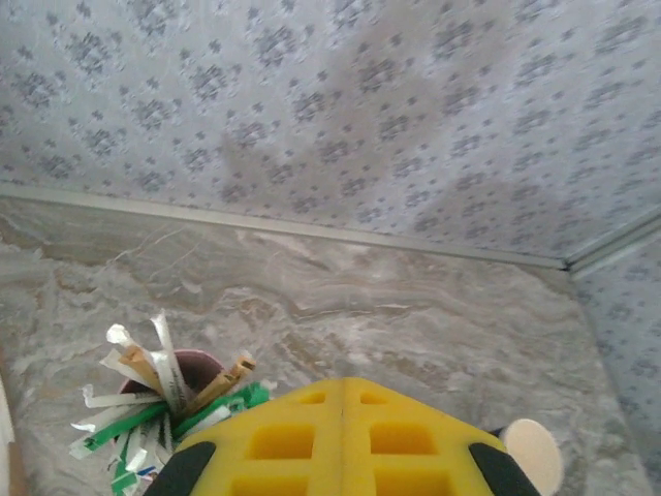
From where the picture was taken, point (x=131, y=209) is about 0.589 m away.
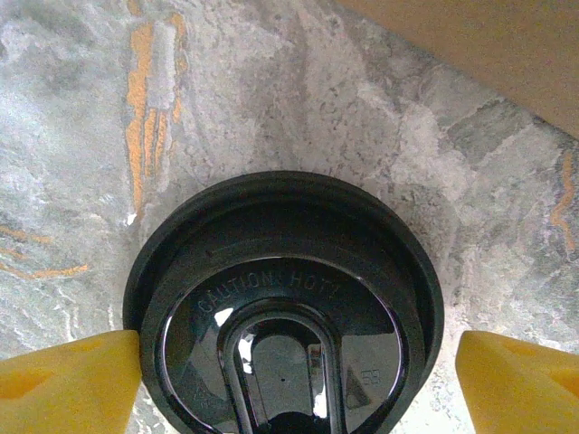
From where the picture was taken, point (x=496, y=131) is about 0.089 m away.
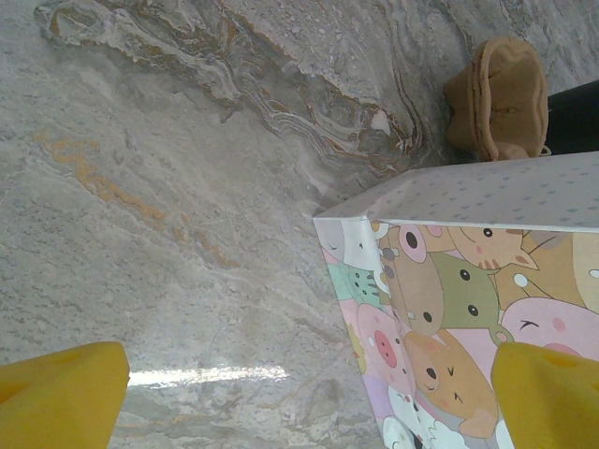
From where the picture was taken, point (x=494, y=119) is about 0.357 m away.
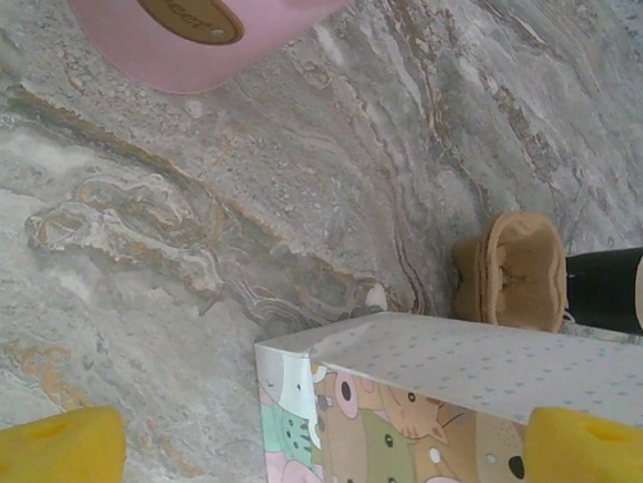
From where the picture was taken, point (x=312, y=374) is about 0.253 m away.
